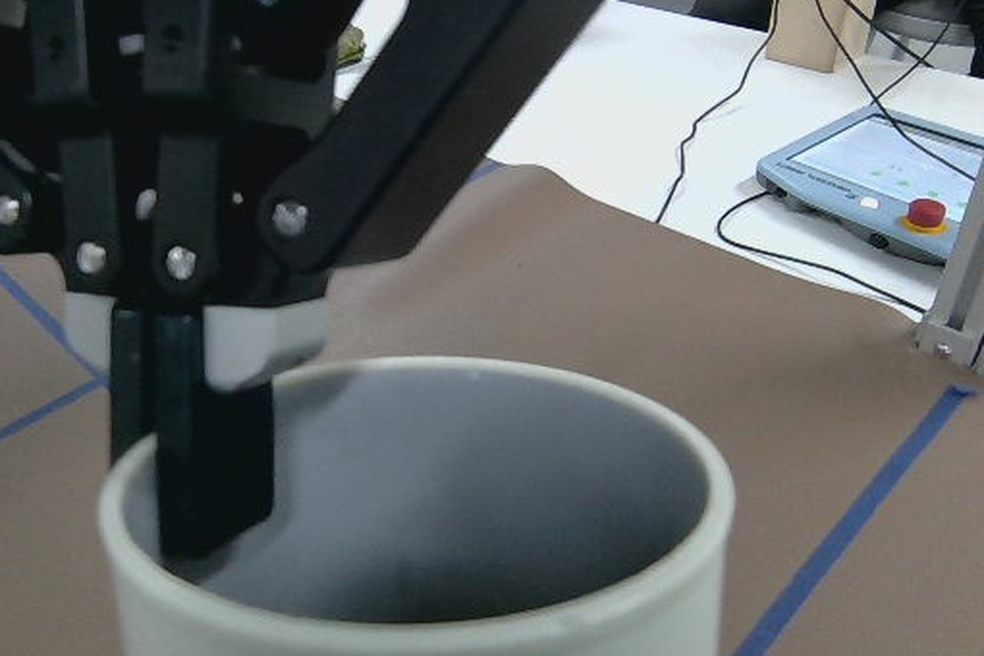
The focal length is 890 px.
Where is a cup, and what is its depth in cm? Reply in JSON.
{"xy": [427, 655], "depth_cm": 9.8}
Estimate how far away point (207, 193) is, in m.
0.148
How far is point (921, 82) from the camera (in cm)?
111.0
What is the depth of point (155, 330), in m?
0.160
